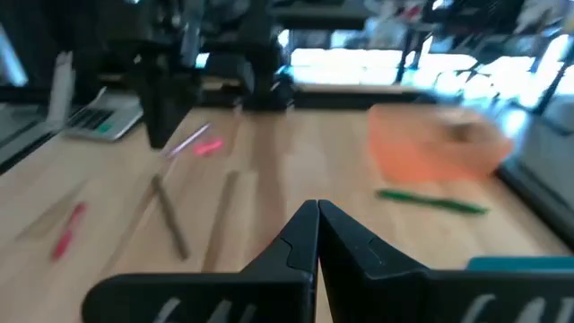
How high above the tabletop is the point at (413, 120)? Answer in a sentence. The point at (413, 120) is 4 cm above the tabletop.
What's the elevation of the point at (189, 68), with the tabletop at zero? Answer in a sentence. Measured up from the tabletop, the point at (189, 68) is at 16 cm.
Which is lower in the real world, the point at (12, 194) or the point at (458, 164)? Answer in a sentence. Of the point at (12, 194) and the point at (458, 164), the point at (12, 194) is lower.
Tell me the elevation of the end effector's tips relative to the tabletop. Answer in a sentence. The fingertips are 18 cm off the tabletop.
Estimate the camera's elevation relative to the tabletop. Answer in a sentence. The camera is 26 cm above the tabletop.
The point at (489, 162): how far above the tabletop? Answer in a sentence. Relative to the tabletop, the height of the point at (489, 162) is 3 cm.
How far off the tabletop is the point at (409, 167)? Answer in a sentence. The point at (409, 167) is 2 cm above the tabletop.
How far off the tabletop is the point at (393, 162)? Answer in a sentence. The point at (393, 162) is 3 cm above the tabletop.
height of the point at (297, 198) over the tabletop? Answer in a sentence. Relative to the tabletop, the height of the point at (297, 198) is 0 cm.
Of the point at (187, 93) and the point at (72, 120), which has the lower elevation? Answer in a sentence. The one that's lower is the point at (72, 120).
